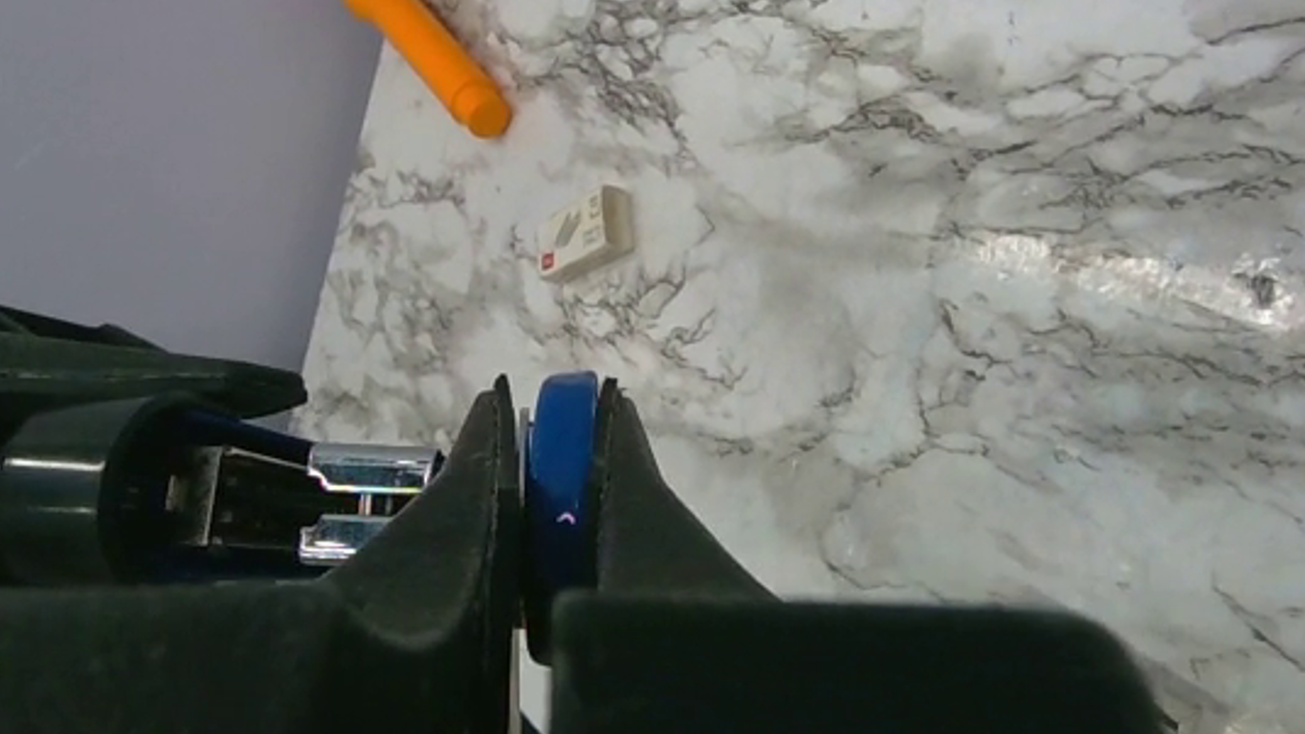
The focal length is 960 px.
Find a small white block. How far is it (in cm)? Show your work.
Pixel: (584, 235)
Opposite edges: (569, 206), (599, 265)
Apparent size = √((599 − 569)² + (265 − 206)²) = 66 px
Actual size ≈ 3.3 cm
Depth = focal length × actual size / apparent size = 960 × 3.3 / 66 = 48.0 cm
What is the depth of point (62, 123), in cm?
63.4
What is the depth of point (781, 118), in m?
0.389
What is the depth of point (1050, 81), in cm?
30.1
